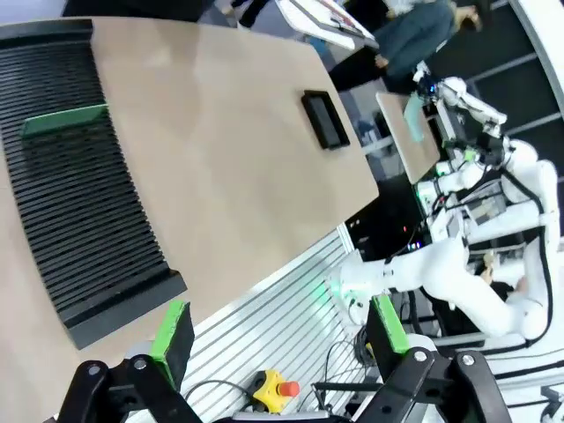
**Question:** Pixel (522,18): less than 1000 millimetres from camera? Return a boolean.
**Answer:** False

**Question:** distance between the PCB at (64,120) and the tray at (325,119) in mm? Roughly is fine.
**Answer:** Estimated: 739 millimetres.

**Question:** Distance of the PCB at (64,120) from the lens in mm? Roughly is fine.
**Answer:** About 345 millimetres from the camera.

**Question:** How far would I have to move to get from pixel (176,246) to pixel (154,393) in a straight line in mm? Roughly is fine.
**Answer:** The distance is about 422 millimetres.

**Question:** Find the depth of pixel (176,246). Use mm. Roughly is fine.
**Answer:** It's roughly 485 millimetres from the lens.

